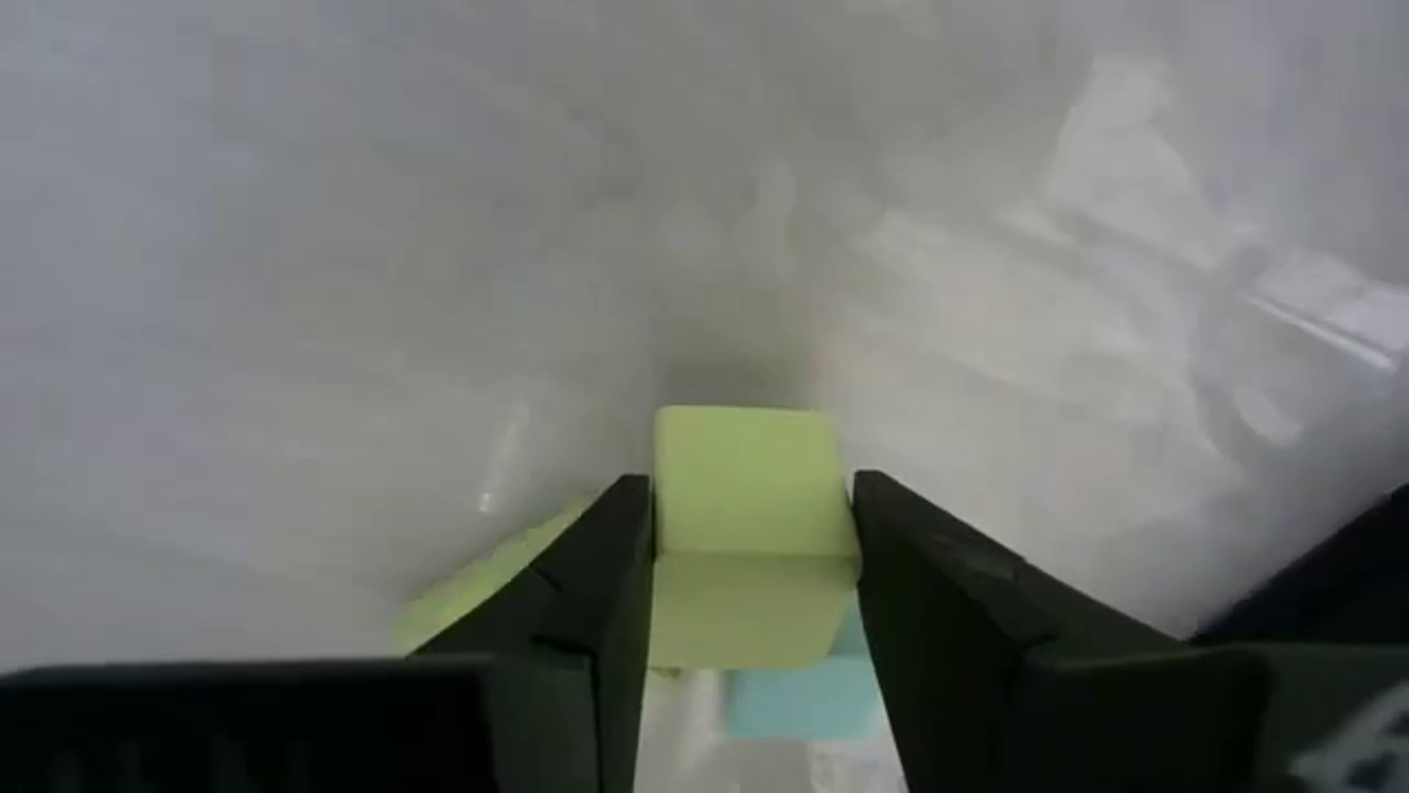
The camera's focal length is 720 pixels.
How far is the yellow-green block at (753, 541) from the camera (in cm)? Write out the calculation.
Actual size ≈ 4.1 cm
Edges: (751, 668), (757, 408)
Size in the image = √((757 - 751)² + (668 - 408)²) = 260 px
Distance from the camera = focal length · actual size / size in the image = 720 · 4.1 / 260 = 11.4 cm
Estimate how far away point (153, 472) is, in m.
0.146
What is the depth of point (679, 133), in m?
0.104
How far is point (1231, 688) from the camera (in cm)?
4.1
